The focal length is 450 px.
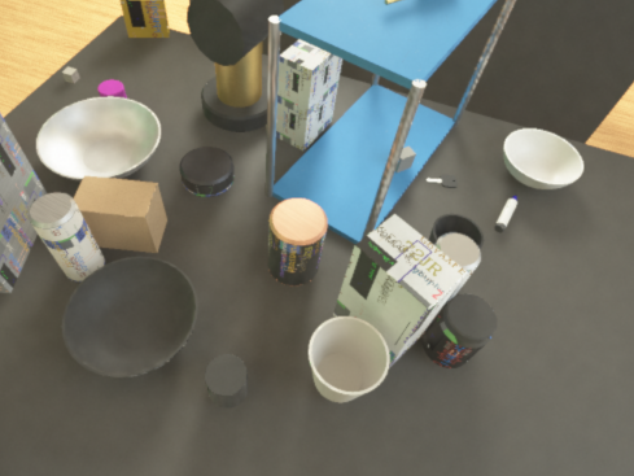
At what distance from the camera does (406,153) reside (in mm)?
755

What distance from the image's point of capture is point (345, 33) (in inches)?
19.31

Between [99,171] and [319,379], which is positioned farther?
[99,171]

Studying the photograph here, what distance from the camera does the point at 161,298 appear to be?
0.60 metres

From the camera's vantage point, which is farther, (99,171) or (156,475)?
(99,171)

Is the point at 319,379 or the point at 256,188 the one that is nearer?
the point at 319,379

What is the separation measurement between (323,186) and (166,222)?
0.25 m

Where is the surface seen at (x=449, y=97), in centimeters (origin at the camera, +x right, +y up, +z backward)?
(35.3, 37.5, -124.1)

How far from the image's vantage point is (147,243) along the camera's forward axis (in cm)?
62.4

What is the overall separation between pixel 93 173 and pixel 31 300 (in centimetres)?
22.8

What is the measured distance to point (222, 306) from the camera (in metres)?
0.61

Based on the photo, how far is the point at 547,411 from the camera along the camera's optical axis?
578 mm

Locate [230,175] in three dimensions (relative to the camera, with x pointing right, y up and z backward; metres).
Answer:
(-0.136, 0.098, -0.706)

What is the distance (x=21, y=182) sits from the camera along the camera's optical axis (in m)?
0.59

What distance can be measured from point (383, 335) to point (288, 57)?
1.389 ft

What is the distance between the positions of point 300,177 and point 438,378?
0.37m

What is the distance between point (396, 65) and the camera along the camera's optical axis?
0.47m
